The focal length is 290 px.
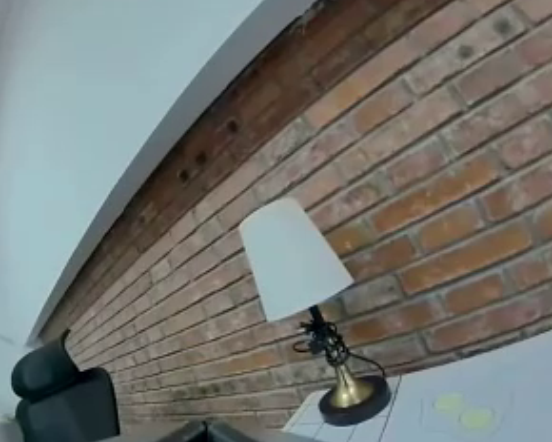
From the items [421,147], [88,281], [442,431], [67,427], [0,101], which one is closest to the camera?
[442,431]

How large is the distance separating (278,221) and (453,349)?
1.290 feet

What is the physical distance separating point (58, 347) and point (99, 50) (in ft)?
2.92

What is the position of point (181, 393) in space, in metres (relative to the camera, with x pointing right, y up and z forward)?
(-0.317, -0.606, 0.856)

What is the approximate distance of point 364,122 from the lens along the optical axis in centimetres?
54.2

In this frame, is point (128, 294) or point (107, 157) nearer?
point (107, 157)

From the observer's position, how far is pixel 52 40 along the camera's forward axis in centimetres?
86.8

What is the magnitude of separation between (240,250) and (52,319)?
5.815 ft

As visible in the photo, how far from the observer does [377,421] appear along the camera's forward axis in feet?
1.24

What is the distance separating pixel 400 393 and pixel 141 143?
74.0 centimetres

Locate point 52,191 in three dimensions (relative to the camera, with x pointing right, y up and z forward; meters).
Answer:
(-0.866, 0.160, 0.940)

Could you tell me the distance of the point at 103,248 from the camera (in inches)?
40.31

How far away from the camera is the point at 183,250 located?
2.600ft

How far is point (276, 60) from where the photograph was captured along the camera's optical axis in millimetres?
612

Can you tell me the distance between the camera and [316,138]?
58.8cm

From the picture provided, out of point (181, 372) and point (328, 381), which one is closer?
point (328, 381)

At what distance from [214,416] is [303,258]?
706 millimetres

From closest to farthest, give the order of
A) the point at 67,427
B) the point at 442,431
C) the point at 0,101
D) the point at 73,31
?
1. the point at 442,431
2. the point at 67,427
3. the point at 73,31
4. the point at 0,101

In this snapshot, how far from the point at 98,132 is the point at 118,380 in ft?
3.68

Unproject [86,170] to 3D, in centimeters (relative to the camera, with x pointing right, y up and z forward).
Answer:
(-57.3, 18.3, 78.3)

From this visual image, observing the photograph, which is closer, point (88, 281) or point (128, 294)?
point (128, 294)

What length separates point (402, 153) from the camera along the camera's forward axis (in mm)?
515

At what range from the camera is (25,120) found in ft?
3.49
